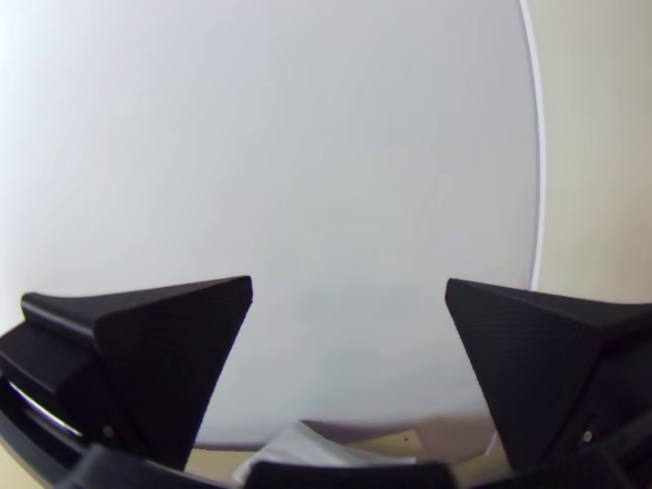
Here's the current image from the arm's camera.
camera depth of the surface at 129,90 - 347 mm
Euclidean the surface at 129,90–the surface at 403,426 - 791 mm
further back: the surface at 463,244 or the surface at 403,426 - the surface at 403,426
